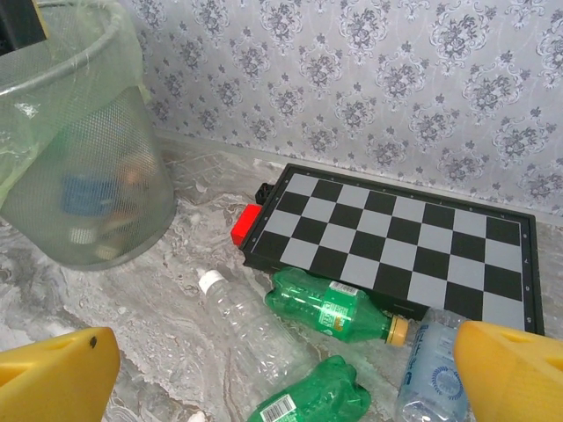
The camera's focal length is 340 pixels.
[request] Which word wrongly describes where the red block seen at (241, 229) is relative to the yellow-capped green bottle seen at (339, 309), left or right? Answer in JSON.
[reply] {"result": "right"}
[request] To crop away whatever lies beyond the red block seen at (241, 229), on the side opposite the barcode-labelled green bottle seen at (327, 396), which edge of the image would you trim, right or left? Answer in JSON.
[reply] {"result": "left"}
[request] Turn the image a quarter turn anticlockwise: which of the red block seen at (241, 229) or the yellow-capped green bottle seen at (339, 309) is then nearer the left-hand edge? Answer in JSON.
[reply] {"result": "the red block"}
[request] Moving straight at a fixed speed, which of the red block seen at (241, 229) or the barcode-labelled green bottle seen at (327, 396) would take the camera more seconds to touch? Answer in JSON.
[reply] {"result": "the red block"}
